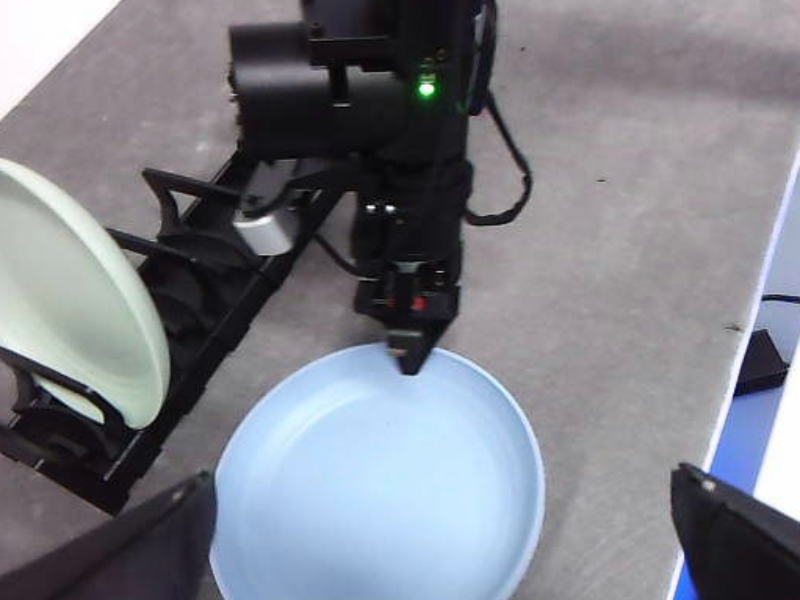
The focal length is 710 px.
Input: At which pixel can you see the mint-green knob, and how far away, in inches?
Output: Can't see any mint-green knob.
Input: Locate a pale green plate with one point.
Output: (43, 284)
Input: Before grasping the blue plate at (379, 511), should you move the gripper right? Reply YES or NO.
Output: NO.
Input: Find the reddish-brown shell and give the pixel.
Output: No reddish-brown shell in this image.
